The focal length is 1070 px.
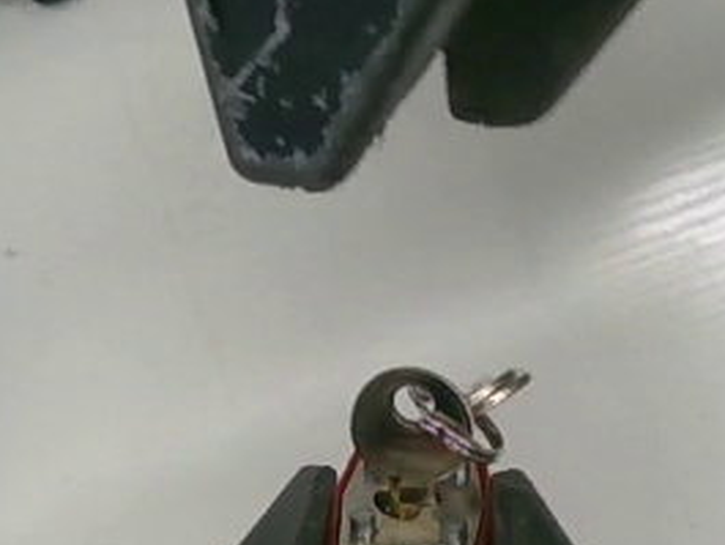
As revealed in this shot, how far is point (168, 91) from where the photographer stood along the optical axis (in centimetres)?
34.1

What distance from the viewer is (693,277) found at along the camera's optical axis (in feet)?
0.981

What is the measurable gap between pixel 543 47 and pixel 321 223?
0.713 feet

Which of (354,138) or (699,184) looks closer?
(354,138)

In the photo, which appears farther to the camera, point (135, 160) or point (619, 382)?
point (135, 160)

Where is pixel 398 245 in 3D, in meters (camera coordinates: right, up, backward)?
(0.011, 0.008, -0.322)

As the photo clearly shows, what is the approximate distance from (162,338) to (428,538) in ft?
0.769

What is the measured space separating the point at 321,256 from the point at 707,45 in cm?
12.8

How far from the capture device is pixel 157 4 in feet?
1.125

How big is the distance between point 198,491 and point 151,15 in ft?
0.492

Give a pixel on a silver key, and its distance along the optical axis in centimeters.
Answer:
[422, 417], 12.8 centimeters

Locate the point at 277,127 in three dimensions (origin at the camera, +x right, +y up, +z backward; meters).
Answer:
(-0.007, 0.012, -0.092)

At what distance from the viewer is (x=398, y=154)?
12.68 inches

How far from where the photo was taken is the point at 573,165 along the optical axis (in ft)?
1.012

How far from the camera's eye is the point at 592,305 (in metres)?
0.306

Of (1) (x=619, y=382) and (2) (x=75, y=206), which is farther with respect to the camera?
(2) (x=75, y=206)

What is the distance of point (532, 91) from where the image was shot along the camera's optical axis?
115 millimetres

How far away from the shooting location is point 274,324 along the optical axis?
33.1 centimetres
